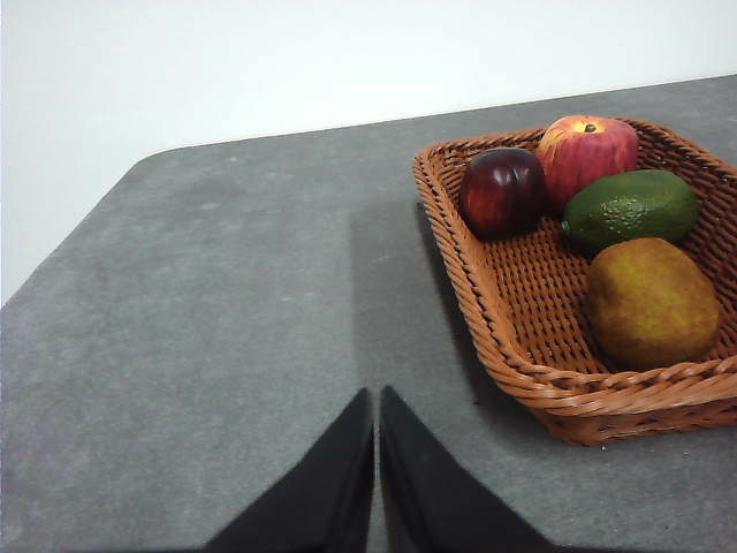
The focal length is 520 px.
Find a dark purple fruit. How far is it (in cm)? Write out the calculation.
Pixel: (503, 190)
Opposite edges: (491, 149), (512, 235)
Span in pixels = √((512 - 491)² + (235 - 149)²) = 89 px
Real span ≈ 6.3 cm
Distance from the camera = focal length · real span / span in pixels = 520 · 6.3 / 89 = 36.8 cm
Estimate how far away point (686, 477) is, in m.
0.223
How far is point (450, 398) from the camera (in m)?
0.275
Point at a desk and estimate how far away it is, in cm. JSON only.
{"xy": [232, 334], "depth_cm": 34.3}
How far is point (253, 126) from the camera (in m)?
0.694
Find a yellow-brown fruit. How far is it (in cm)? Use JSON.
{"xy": [653, 302], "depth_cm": 24.0}
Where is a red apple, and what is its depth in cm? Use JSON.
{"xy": [587, 151], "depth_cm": 35.6}
